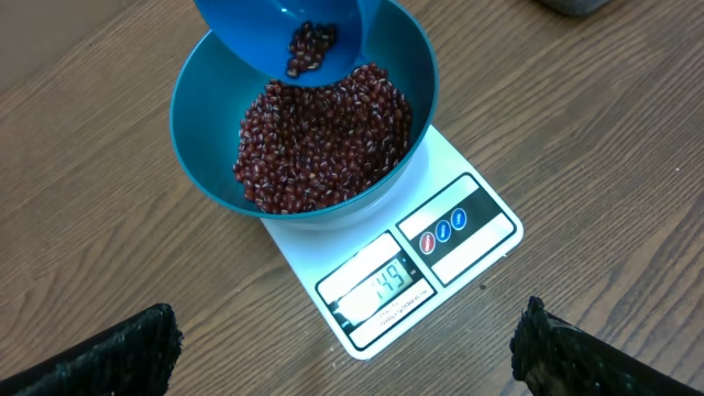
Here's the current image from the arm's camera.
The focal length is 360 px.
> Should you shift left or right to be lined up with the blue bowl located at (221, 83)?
left
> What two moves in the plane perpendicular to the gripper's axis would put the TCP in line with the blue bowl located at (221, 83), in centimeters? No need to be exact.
left by 10 cm; up by 3 cm
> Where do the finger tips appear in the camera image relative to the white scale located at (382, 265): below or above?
below
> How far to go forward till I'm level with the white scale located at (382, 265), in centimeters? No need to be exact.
14 cm
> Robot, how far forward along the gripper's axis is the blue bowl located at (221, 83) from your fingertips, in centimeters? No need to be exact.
20 cm
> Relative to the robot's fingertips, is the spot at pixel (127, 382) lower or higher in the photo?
lower
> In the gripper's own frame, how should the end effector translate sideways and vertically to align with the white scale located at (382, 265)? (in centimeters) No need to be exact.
right by 2 cm; down by 8 cm
